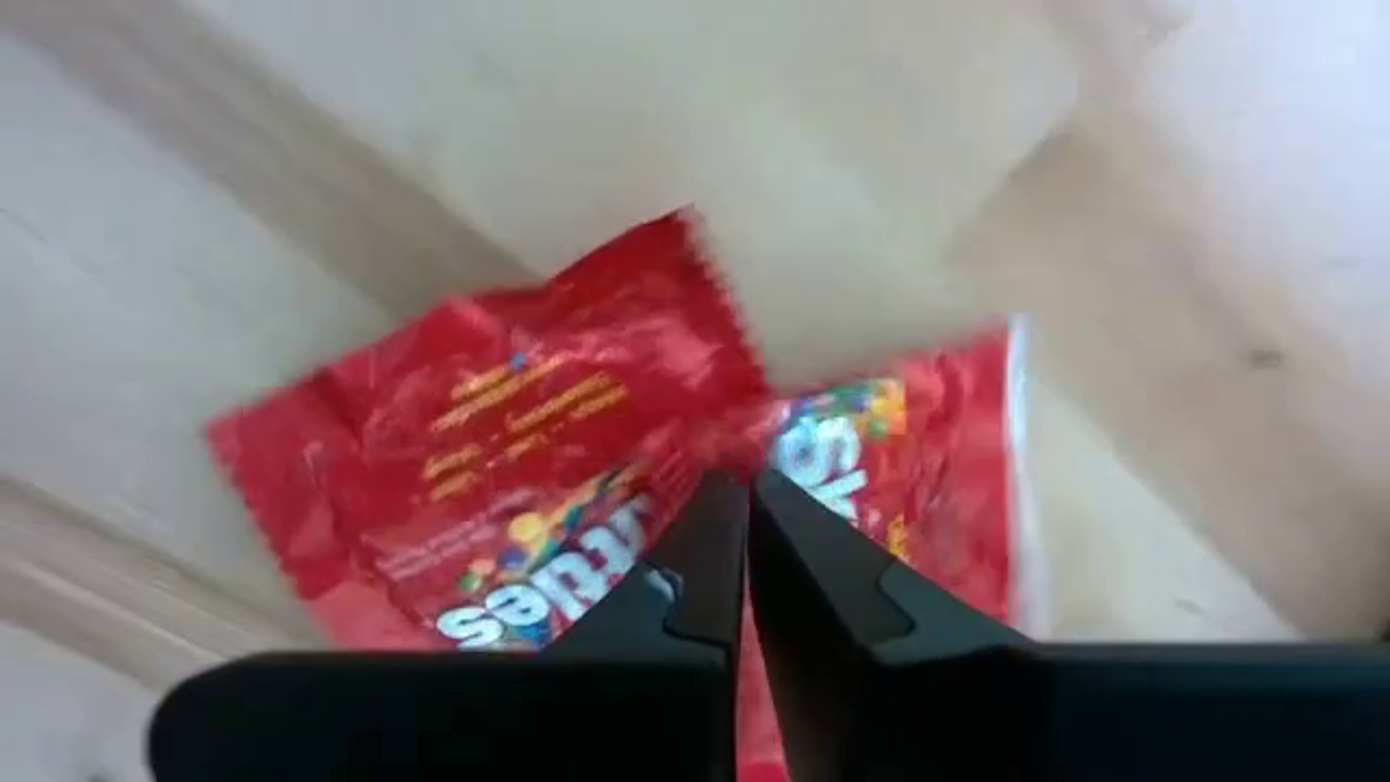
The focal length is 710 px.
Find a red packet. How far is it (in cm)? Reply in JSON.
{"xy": [441, 474], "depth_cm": 11.2}
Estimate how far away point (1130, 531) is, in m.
0.144
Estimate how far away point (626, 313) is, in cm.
11.1
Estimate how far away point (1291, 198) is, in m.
0.128
